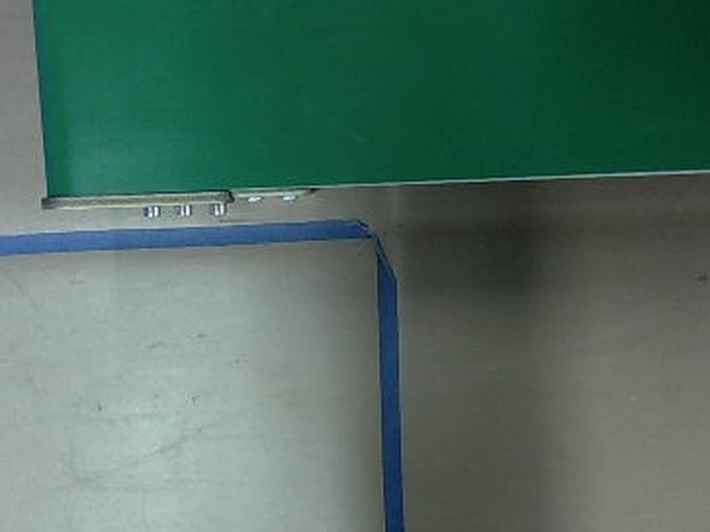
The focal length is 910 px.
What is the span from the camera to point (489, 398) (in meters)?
0.469

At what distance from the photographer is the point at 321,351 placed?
0.463 m

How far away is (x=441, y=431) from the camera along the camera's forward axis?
1.540 ft

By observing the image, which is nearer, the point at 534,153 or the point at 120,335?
the point at 534,153

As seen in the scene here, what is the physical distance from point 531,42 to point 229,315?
0.195 metres

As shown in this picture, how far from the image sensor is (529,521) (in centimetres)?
47.5

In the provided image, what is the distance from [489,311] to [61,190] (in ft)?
0.714

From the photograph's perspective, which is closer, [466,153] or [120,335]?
[466,153]

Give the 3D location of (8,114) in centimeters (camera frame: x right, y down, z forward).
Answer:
(-17.1, -7.5, 44.7)

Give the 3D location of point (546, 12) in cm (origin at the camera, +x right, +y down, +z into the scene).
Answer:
(7.9, -10.5, 38.7)

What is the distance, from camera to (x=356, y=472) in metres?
0.469

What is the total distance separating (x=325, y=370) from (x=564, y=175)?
0.157 m

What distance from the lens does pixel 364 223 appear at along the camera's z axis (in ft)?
1.508

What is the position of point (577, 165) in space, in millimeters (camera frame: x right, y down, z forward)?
(94, -42, 391)

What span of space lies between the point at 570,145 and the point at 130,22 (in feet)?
0.625

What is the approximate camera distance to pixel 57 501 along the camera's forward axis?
463 mm

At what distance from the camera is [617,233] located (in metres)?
0.466

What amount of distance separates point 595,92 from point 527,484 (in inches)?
8.06

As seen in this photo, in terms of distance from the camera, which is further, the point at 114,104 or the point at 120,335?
the point at 120,335

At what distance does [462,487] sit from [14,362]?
241 mm

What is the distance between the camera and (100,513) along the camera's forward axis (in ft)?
1.524
